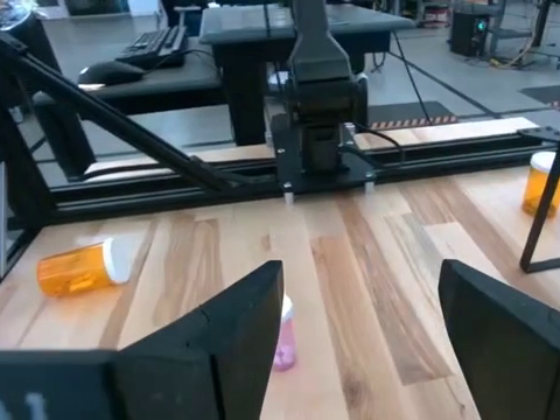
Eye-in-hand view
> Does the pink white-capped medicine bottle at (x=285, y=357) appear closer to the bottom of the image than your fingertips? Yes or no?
Yes.
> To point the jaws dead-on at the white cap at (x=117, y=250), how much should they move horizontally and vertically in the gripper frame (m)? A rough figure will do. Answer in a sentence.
The in-plane displacement from the gripper axis to the white cap at (x=117, y=250) amounts to 0.22 m to the left and 0.11 m down.
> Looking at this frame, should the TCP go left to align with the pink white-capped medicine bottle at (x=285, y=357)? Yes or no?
Yes.
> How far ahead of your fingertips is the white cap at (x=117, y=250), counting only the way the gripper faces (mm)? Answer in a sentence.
The approach depth from the fingertips to the white cap at (x=117, y=250) is about 238 mm.
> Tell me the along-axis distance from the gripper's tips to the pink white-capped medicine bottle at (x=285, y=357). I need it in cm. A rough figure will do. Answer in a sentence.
Ignoring sideways offset, the pink white-capped medicine bottle at (x=285, y=357) is ahead of the fingertips along the tool axis by 13 cm.
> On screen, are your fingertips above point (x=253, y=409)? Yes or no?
Yes.
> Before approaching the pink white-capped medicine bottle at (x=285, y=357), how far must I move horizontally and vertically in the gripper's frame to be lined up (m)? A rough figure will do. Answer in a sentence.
Aligning the claw with the pink white-capped medicine bottle at (x=285, y=357) in the tool frame takes 0.04 m to the left and 0.15 m down.
